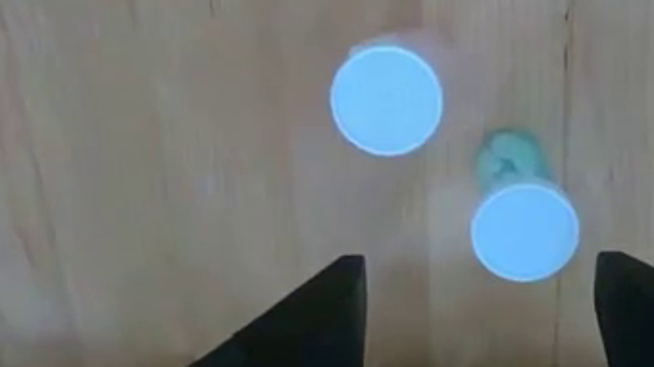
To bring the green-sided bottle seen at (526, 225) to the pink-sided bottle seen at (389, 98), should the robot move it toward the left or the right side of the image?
left
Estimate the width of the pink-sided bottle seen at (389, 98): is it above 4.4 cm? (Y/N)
N
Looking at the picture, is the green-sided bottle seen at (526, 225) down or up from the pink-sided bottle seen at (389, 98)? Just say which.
down
